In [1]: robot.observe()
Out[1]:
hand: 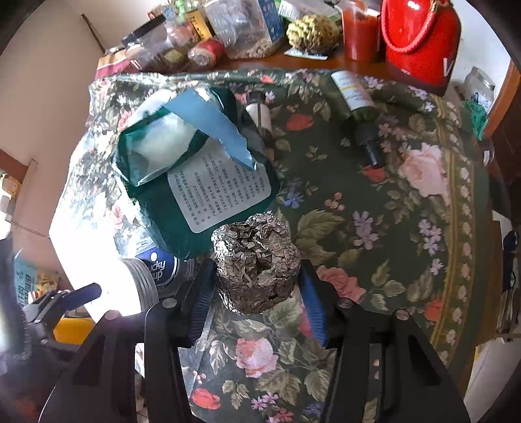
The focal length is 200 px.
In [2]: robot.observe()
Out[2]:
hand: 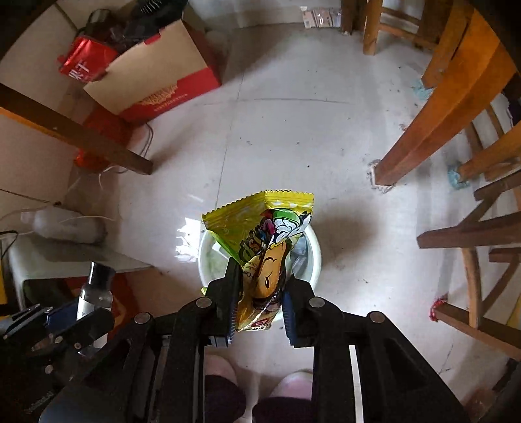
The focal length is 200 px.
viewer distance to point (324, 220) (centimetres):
43.5
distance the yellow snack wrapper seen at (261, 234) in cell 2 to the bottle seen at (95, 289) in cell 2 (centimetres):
12.9
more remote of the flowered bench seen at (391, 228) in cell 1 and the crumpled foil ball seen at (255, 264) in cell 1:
flowered bench
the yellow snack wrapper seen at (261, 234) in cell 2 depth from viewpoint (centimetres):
10.2
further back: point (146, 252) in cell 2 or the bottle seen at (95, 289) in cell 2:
point (146, 252) in cell 2
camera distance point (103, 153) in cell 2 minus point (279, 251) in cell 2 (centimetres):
30.4
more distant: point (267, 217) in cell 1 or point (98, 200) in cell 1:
point (98, 200) in cell 1
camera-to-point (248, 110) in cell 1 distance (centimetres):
17.1
